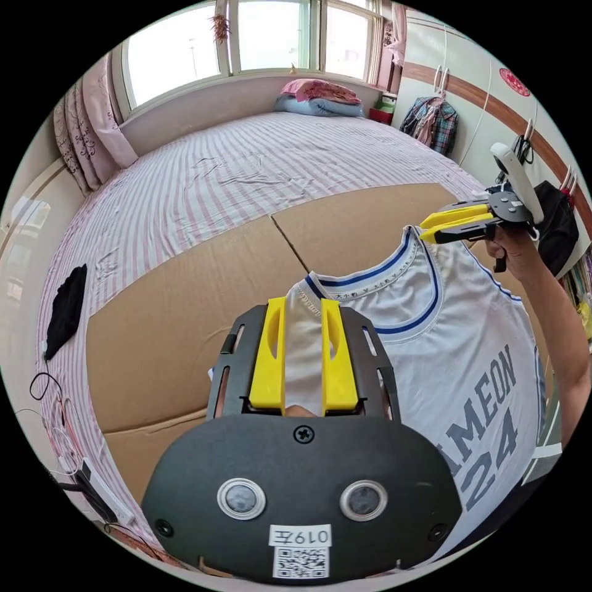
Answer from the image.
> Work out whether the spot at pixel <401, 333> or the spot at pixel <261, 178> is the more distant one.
The spot at pixel <261, 178>.
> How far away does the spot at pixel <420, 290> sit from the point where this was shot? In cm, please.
Approximately 27.8 cm.
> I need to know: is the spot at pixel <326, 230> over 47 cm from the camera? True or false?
False.
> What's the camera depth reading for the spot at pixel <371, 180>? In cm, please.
Approximately 49.9 cm.
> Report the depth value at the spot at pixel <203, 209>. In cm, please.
Approximately 43.5 cm.
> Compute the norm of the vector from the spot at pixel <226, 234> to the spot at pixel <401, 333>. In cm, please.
Approximately 38.1 cm.
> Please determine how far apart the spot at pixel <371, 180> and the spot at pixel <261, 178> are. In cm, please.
Approximately 38.5 cm.
